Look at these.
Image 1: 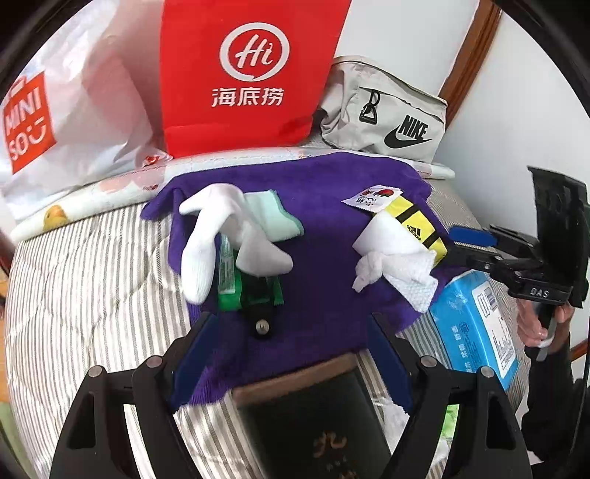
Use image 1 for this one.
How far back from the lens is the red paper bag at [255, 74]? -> Approximately 211 mm.
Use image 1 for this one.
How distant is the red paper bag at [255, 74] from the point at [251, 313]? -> The distance is about 274 mm.
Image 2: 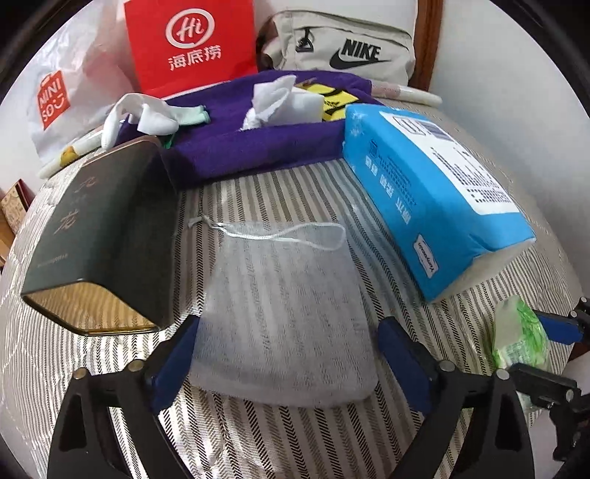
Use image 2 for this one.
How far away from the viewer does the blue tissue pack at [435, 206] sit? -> The depth is 92 mm.
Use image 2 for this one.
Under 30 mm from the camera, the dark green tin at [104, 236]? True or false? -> false
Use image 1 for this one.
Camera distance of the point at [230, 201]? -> Maybe 144 mm.
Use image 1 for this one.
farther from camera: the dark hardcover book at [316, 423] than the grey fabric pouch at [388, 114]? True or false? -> false
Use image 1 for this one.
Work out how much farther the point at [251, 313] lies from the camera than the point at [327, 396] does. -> 67 mm behind.
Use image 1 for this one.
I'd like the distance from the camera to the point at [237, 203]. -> I'd estimate 158 mm.
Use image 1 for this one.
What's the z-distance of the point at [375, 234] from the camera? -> Somewhere near 214 mm.
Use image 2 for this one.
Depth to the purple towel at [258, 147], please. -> It's 162 mm away.
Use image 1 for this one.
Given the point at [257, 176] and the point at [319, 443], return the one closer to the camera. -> I'd say the point at [319, 443].
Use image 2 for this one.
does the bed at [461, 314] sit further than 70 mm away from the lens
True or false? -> true
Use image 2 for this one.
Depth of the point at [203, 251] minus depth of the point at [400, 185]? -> The point at [203, 251] sits 21 mm further back.
